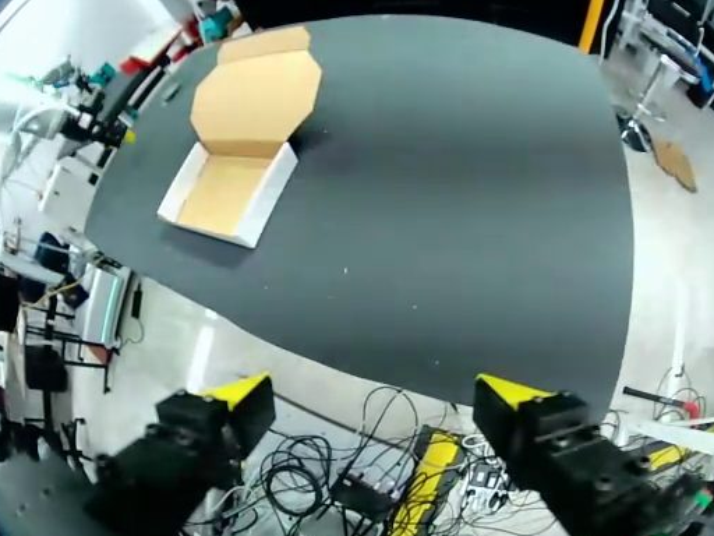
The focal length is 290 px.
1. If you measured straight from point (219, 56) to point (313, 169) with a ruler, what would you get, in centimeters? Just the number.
28.5
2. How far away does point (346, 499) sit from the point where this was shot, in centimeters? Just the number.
79.0
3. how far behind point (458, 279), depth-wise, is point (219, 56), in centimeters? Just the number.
6.5
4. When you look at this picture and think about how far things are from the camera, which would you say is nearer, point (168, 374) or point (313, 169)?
point (313, 169)
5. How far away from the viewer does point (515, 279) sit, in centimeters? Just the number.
27.7
